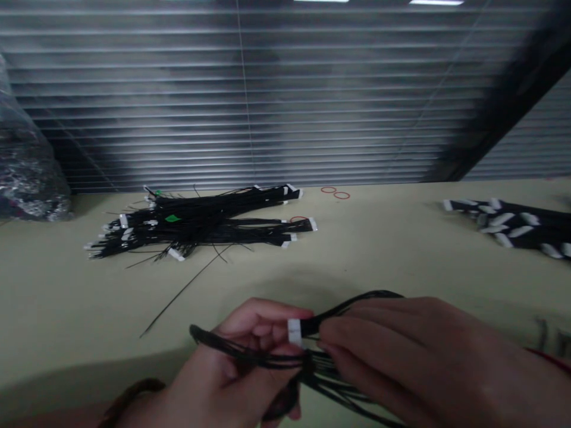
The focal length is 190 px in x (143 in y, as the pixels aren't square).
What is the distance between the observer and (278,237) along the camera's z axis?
314 millimetres

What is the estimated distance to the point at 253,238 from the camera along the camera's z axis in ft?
1.000

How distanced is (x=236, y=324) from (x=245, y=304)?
1.6 cm

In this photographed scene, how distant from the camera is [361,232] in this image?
343mm

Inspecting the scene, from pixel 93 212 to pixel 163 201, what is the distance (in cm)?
13.4

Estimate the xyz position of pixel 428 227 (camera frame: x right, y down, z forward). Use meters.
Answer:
(0.254, 0.032, 0.370)

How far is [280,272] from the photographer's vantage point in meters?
0.254

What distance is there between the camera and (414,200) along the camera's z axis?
1.518 feet

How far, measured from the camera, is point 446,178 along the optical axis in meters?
0.542

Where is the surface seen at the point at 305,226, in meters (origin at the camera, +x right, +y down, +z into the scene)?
(0.033, 0.029, 0.337)

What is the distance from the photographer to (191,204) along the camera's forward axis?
365mm

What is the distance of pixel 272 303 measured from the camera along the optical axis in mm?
135

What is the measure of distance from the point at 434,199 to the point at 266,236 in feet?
1.340

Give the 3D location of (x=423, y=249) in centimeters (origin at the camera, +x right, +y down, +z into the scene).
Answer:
(20.8, 7.2, 31.3)

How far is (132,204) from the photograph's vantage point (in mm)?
394

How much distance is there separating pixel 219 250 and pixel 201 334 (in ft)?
0.536
